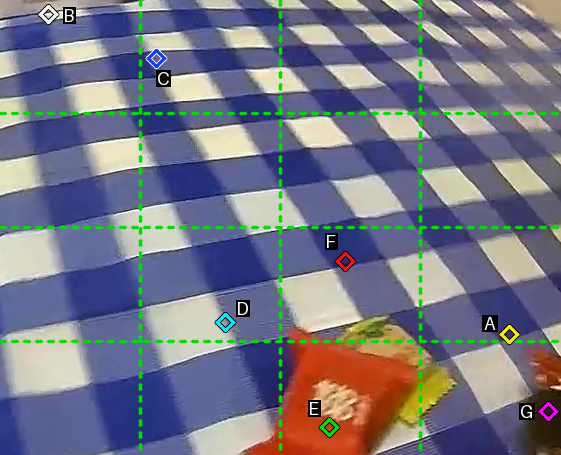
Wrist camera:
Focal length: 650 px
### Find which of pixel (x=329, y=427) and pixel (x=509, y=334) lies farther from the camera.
Looks like pixel (x=509, y=334).

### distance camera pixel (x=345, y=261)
Around 28.4 cm.

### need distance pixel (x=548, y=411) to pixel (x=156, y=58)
Straight line: 29.8 cm.

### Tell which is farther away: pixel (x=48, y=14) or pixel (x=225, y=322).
Pixel (x=48, y=14) is the farther one.

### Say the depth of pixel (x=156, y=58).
I'd say 38.4 cm.

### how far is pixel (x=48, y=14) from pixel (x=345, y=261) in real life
Somewhere around 27.7 cm.

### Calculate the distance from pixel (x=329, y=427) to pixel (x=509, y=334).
I get 11.5 cm.

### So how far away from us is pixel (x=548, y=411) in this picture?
Somewhere near 19.3 cm.

